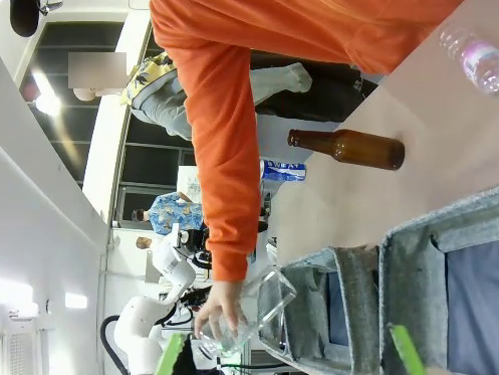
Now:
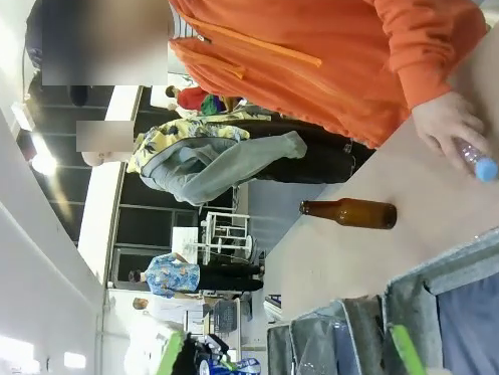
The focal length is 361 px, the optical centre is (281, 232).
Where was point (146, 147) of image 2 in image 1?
[137, 78]
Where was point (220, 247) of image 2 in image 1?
hidden
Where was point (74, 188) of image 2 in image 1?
[79, 127]
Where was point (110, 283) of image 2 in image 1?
[115, 222]
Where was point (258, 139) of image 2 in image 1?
[259, 70]
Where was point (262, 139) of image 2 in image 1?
[263, 70]
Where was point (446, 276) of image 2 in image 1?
[459, 231]
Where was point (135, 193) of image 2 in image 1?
[141, 131]
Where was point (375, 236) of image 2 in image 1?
[377, 177]
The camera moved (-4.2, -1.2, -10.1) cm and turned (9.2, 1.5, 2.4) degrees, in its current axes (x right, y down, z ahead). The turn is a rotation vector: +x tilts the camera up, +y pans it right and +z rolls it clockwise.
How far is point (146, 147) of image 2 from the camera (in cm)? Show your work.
Same point in image 1: (137, 78)
Lens distortion: too large to triangulate
Depth ≈ 130.8 cm
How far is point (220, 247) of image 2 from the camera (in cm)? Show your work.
Same point in image 1: hidden, so can't triangulate
Depth ≈ 490.2 cm
